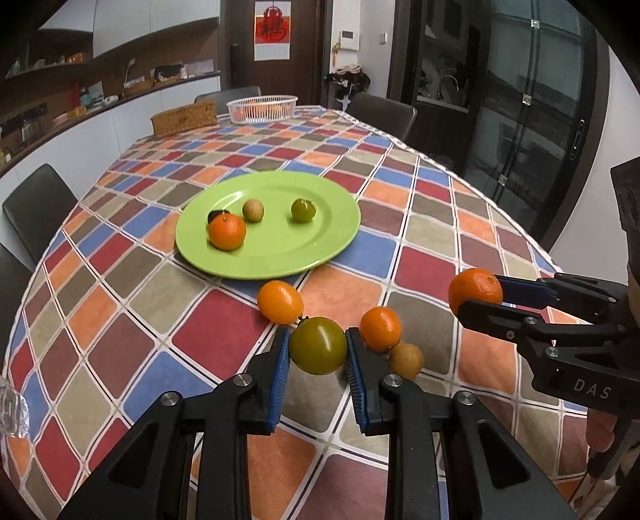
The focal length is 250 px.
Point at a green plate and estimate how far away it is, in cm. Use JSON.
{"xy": [279, 246], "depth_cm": 25.7}
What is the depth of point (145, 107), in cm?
118.3
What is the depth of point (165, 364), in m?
0.16
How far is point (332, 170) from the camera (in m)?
0.41
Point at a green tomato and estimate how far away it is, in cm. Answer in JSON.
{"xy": [319, 342], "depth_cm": 10.6}
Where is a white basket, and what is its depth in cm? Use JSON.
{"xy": [263, 109], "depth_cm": 69.4}
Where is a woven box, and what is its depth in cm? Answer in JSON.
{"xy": [179, 120], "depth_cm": 67.1}
